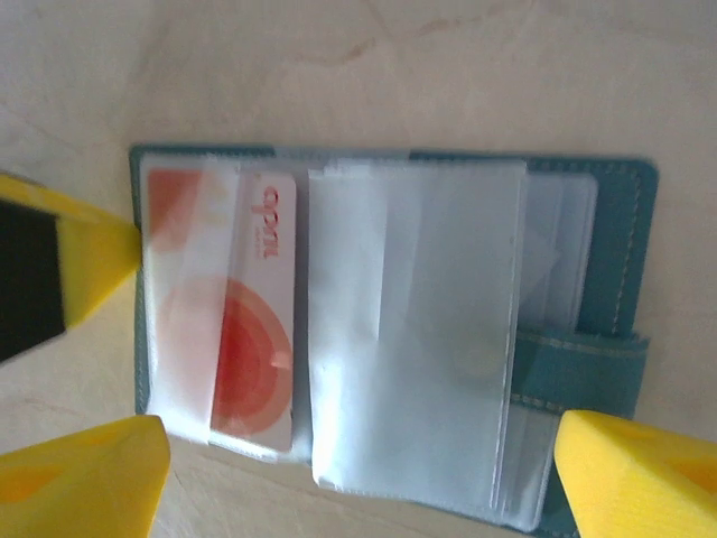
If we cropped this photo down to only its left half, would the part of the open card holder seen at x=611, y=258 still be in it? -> no
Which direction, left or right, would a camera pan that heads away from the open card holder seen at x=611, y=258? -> left
